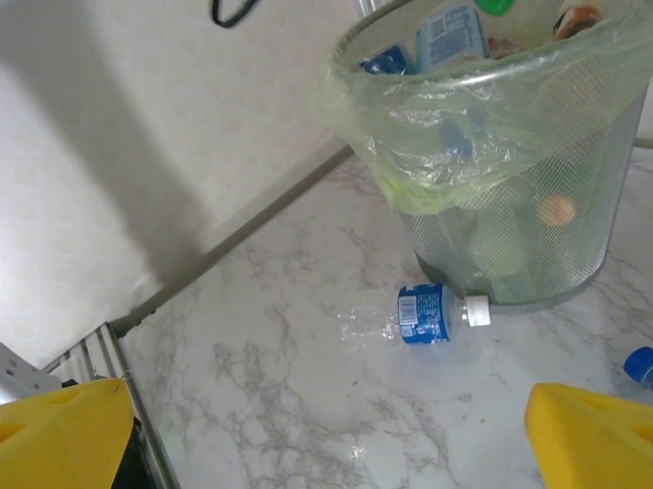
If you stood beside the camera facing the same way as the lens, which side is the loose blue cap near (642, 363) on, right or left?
Right.

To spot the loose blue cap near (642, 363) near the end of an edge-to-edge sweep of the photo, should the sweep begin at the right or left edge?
Left.

